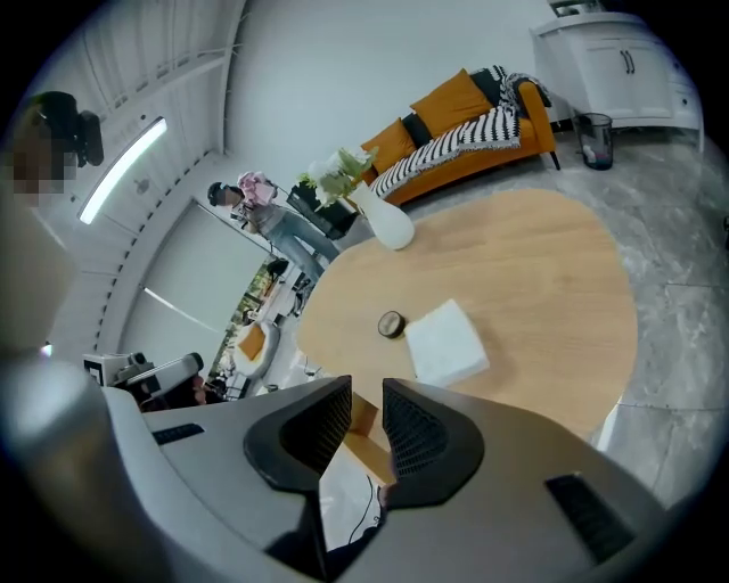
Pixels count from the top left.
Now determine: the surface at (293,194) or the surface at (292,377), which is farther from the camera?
The surface at (293,194)

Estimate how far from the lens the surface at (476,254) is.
About 0.28 meters

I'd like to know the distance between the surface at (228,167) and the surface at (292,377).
About 3.43 meters

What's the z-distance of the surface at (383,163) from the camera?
About 1.44 meters

